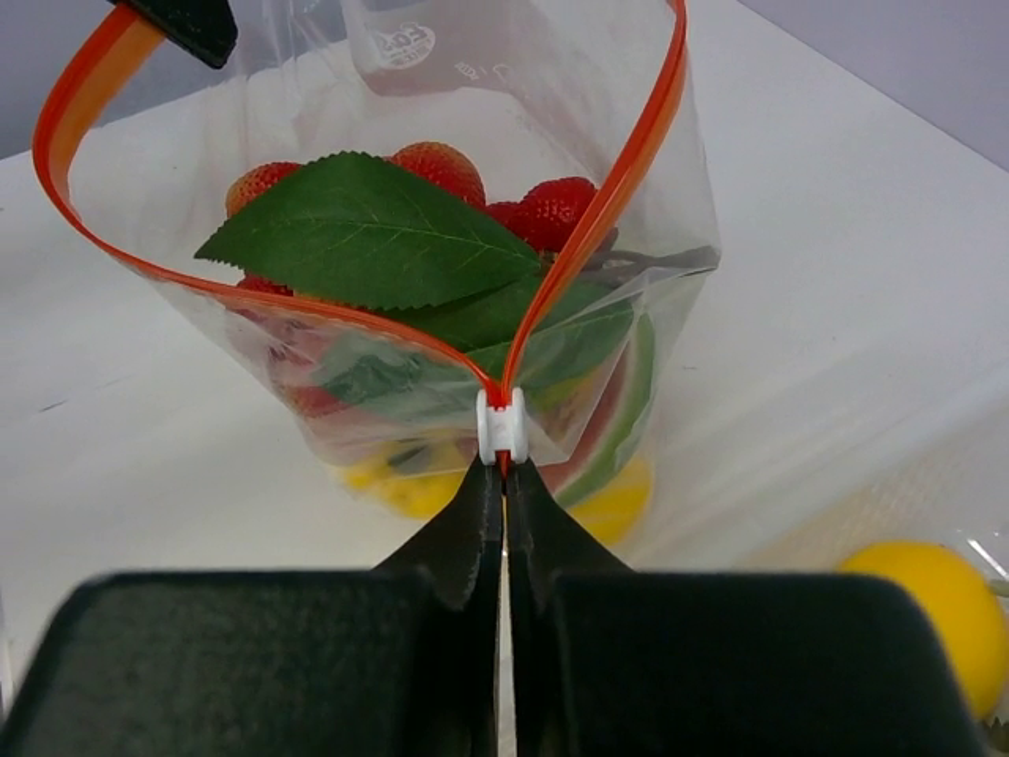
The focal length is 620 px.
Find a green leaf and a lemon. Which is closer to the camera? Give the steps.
Green leaf: pixel (352, 229), depth ≈ 14.2 cm
Lemon: pixel (954, 595), depth ≈ 23.9 cm
Comparison: 14.2 < 23.9
Answer: green leaf
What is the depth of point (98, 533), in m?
0.336
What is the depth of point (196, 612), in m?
0.033
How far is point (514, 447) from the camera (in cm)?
12.8
